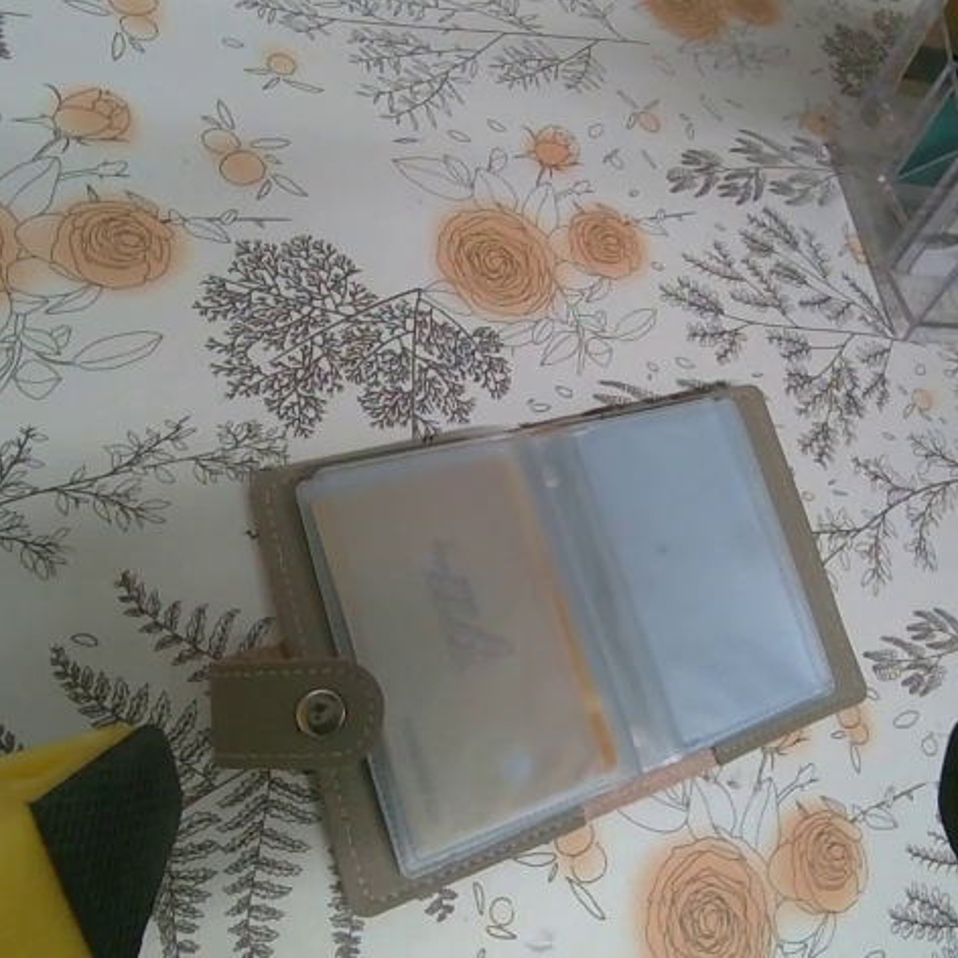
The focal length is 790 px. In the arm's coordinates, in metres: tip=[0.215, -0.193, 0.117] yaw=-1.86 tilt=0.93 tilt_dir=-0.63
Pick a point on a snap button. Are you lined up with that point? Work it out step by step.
Snap button: pixel (321, 709)
Where the gripper would land, going straight down: (384, 787)
Error right in the image ≈ -0.016 m
Error up in the image ≈ 0.015 m
Image right, in the arm's axes = (cos(yaw), sin(yaw)) = (cos(-1.86), sin(-1.86)) = (-0.285, -0.958)
Image up, in the arm's axes = (-sin(yaw), cos(yaw)) = (0.958, -0.285)
Move = error right × image right + error up × image up = -0.016 × (-0.285, -0.958) + 0.015 × (0.958, -0.285) = (0.019, 0.011) m
Goal = tip + move = (0.215, -0.193) + (0.019, 0.011) = (0.234, -0.182) m
Distance to move = √(0.019² + 0.011²) = 0.022 m
Lined up (within 0.02 m)? 0.022 ≥ 0.02, so no
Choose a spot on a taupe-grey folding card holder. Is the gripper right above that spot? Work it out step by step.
Taupe-grey folding card holder: pixel (542, 622)
Where the gripper would land, going straight down: (384, 787)
Error right in the image ≈ 0.038 m
Error up in the image ≈ 0.040 m
Image right, in the arm's axes = (cos(yaw), sin(yaw)) = (cos(-1.86), sin(-1.86)) = (-0.285, -0.958)
Image up, in the arm's axes = (-sin(yaw), cos(yaw)) = (0.958, -0.285)
Move = error right × image right + error up × image up = 0.038 × (-0.285, -0.958) + 0.040 × (0.958, -0.285) = (0.027, -0.048) m
Goal = tip + move = (0.215, -0.193) + (0.027, -0.048) = (0.242, -0.241) m
Distance to move = √(0.027² + (-0.048)²) = 0.055 m
Lined up (within 0.02 m)? 0.055 ≥ 0.02, so no
